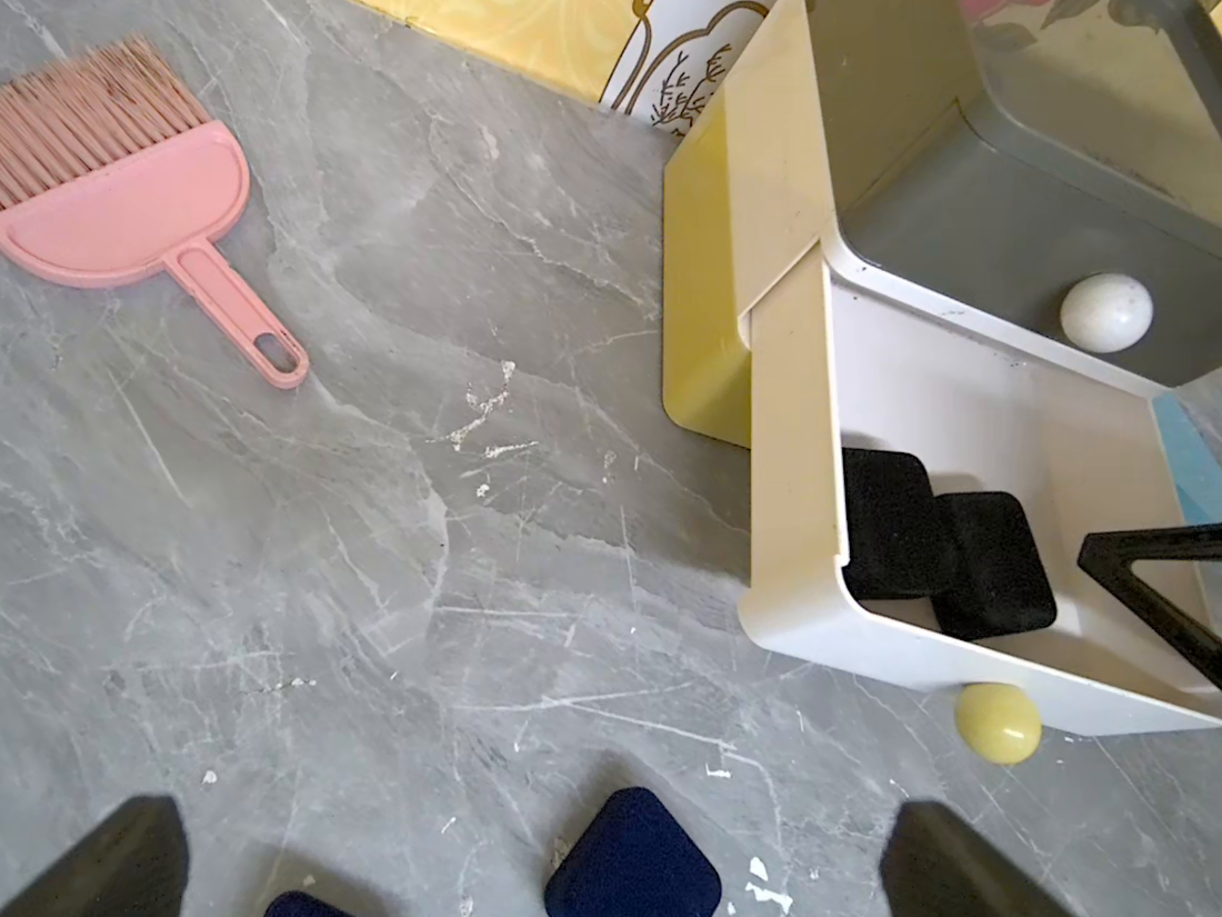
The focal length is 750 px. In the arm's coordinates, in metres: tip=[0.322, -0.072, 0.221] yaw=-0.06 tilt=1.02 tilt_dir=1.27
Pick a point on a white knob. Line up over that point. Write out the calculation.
White knob: pixel (1104, 303)
Going straight down, the gripper lands at: (308, 856)
Gap right in the image ≈ 0.262 m
Gap up in the image ≈ 0.178 m
Image right, in the arm's axes = (cos(yaw), sin(yaw)) = (cos(-0.06), sin(-0.06)) = (0.998, -0.060)
Image up, in the arm's axes = (-sin(yaw), cos(yaw)) = (0.060, 0.998)
Move = gap right × image right + gap up × image up = 0.262 × (0.998, -0.060) + 0.178 × (0.060, 0.998) = (0.272, 0.162) m
New position = tip + move = (0.322, -0.072) + (0.272, 0.162) = (0.594, 0.090) m
Length of the move = √(0.272² + 0.162²) = 0.317 m
Lined up before moving (within 0.02 m)? 0.317 ≥ 0.02, so no
